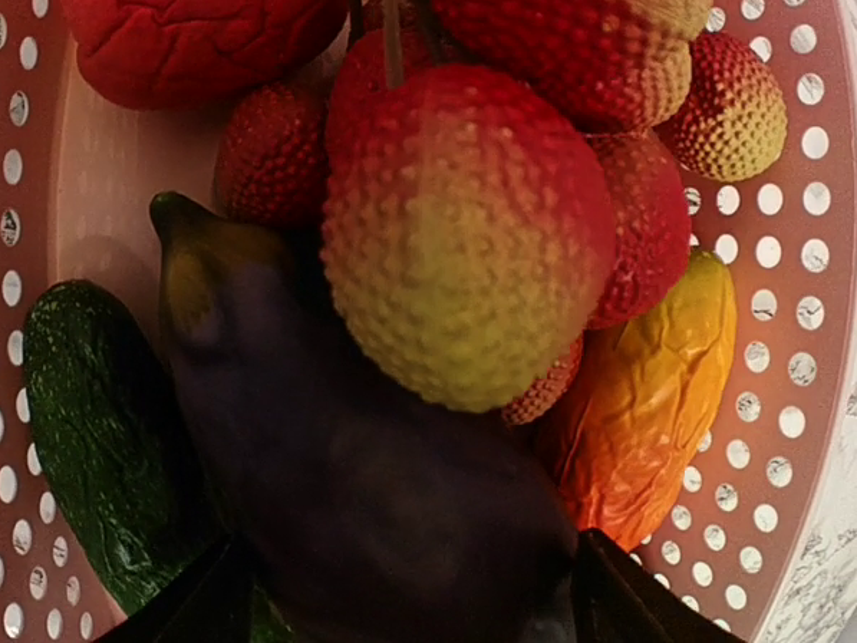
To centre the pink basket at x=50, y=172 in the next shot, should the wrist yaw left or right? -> left
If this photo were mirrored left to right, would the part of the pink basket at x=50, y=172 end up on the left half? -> no
